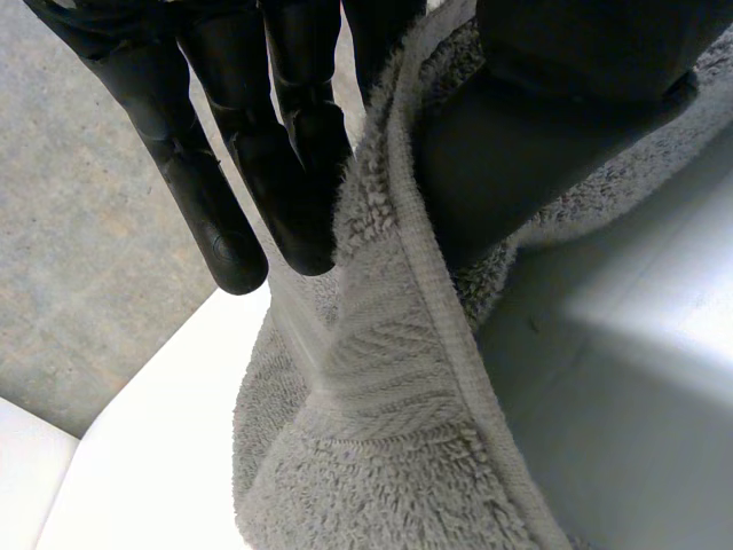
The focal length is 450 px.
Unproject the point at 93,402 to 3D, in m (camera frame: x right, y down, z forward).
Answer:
(-0.379, 0.171, 0.615)

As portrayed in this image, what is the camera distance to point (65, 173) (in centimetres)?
54.5

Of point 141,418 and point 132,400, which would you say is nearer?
point 141,418

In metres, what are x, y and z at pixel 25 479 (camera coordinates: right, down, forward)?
(-0.372, 0.219, 0.486)

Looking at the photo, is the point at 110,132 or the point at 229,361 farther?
the point at 110,132

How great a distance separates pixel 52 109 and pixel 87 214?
0.127m

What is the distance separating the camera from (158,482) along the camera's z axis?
33.2cm

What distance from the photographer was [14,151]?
1.715ft

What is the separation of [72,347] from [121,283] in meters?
0.107

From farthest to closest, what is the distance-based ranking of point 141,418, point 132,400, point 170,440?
point 132,400
point 141,418
point 170,440

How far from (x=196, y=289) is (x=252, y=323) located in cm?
24.6

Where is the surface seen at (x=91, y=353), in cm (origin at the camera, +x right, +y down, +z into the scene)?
(-37.3, 10.1, 60.1)

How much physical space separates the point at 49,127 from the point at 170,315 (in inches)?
10.66

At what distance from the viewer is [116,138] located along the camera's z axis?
0.556 metres

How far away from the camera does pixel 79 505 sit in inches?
16.47

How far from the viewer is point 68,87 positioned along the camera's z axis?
52.7 centimetres

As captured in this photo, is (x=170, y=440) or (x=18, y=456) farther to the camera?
(x=18, y=456)

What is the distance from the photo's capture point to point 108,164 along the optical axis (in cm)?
55.9

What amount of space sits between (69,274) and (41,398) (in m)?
0.173

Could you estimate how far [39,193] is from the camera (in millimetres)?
540

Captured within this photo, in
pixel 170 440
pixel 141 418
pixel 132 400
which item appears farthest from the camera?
pixel 132 400

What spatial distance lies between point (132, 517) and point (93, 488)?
141 millimetres

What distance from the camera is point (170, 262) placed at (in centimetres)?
61.1
